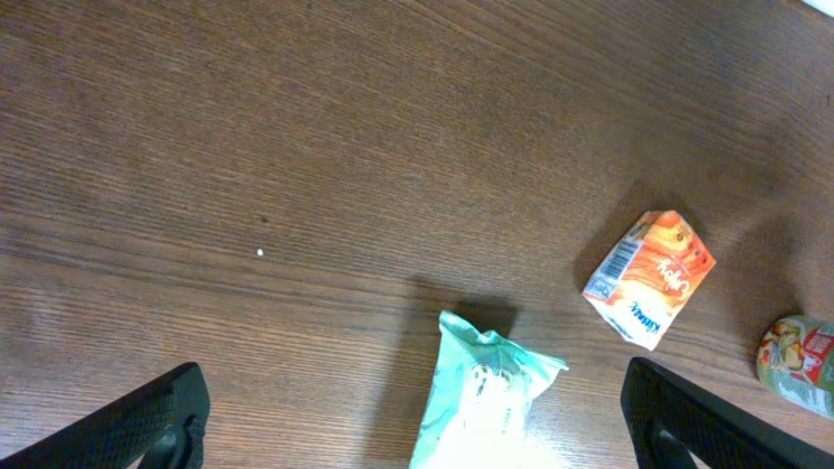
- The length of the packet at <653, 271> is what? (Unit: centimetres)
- ~8.0 cm
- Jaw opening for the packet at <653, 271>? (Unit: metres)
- ~0.056 m
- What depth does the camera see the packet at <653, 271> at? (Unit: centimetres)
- ~25.8 cm
